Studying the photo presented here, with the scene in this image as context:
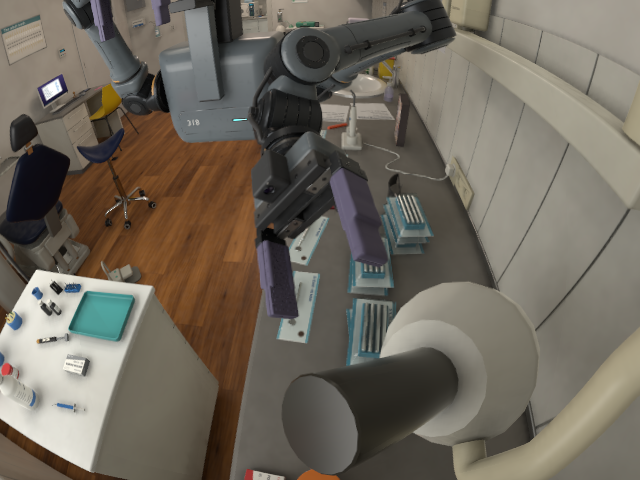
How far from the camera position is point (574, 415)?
12.7 cm

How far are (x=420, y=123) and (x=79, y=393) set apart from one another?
1758 millimetres

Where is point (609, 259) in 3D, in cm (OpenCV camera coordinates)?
(46.3, 3.1, 35.3)

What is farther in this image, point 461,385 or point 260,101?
point 260,101

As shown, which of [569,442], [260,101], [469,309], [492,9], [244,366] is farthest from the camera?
[244,366]

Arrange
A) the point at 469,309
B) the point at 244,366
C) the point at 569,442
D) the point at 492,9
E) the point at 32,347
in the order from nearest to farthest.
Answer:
the point at 569,442
the point at 469,309
the point at 32,347
the point at 492,9
the point at 244,366

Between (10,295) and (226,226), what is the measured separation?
1.58 m

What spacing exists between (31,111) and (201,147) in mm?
2150

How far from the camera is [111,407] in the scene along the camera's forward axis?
0.54 m

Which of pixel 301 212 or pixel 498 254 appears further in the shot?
pixel 498 254

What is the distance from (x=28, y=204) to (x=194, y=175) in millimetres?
1563

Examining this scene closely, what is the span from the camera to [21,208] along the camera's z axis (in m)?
1.14

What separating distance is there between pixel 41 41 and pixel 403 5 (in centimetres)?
410.1

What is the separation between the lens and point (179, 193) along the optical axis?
8.011 feet

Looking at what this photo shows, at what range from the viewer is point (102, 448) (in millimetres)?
482

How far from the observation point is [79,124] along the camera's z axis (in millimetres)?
2582

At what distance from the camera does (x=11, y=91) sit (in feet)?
6.11

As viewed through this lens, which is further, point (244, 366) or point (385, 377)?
point (244, 366)

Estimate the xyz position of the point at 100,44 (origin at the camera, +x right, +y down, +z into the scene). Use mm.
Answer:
(-506, -450, 503)

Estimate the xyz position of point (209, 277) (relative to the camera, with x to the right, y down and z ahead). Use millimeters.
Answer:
(-669, 227, 1822)

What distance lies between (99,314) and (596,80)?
123.3 centimetres

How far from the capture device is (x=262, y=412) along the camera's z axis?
0.56m

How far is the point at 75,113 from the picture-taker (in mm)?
2451
